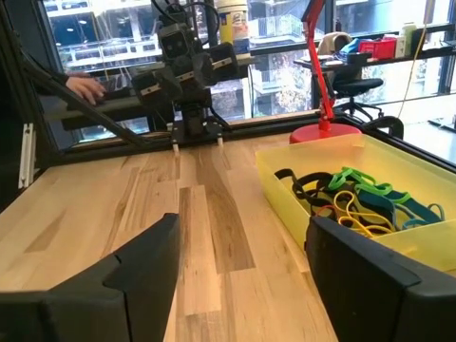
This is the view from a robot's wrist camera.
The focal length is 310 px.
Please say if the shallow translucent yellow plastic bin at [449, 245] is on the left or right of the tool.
right
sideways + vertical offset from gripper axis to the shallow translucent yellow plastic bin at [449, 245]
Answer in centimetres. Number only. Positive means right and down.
(20.1, 10.4)
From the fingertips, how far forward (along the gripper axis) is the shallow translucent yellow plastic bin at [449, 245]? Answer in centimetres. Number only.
14.4
